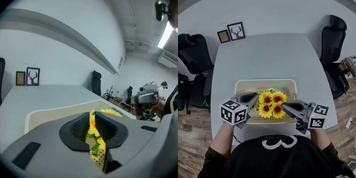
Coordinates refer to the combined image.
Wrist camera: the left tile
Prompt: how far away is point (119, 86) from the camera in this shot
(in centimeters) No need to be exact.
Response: 251cm

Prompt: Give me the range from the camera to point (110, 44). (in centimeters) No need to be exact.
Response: 91cm

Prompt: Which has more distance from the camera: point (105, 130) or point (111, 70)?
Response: point (111, 70)

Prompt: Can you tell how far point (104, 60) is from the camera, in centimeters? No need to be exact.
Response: 114cm

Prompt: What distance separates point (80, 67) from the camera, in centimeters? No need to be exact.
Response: 84cm

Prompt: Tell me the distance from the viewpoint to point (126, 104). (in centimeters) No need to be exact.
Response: 227cm

